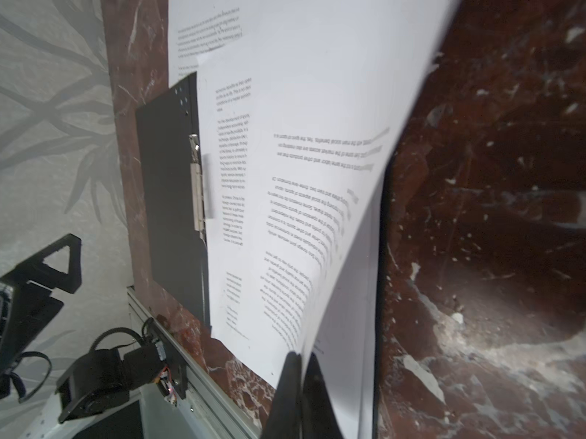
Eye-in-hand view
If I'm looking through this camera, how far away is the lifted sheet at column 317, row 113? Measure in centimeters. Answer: The lifted sheet at column 317, row 113 sits about 17.0 centimeters away.
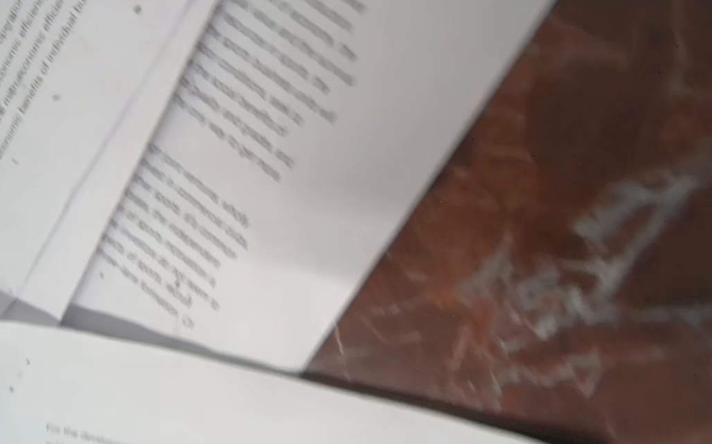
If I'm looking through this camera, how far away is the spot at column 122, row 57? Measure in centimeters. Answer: The spot at column 122, row 57 sits about 14.5 centimeters away.
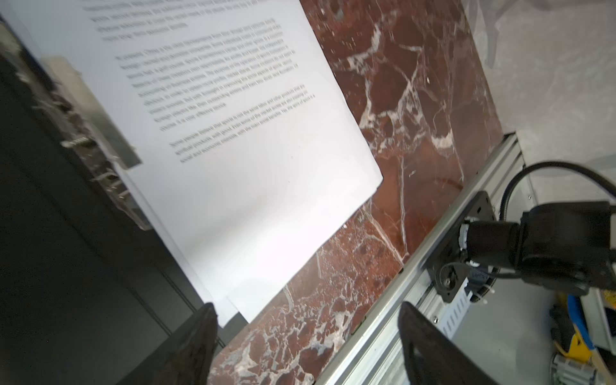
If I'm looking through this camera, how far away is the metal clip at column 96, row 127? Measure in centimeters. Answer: The metal clip at column 96, row 127 sits about 14.5 centimeters away.
